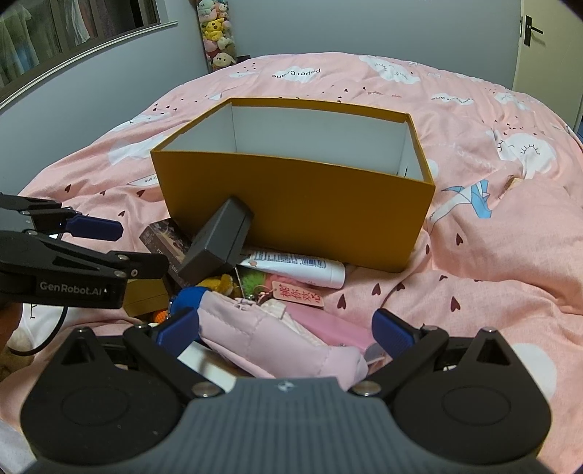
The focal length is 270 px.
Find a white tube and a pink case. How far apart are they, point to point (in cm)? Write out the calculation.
White tube: at (312, 270), depth ≈ 27.3 cm
Pink case: at (331, 328), depth ≈ 25.1 cm
Difference across the image ≈ 5.6 cm
Depth difference = 27.3 - 25.1 = 2.2 cm
Straight-line distance = √(difference across the image² + depth difference²) = √(5.6² + 2.2²) = 6.0 cm
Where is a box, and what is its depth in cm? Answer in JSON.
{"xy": [335, 180], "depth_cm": 23.1}
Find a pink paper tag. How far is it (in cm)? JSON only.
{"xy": [284, 292], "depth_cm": 26.0}
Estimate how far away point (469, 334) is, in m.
0.18
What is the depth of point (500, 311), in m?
0.18
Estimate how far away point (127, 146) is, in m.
0.46
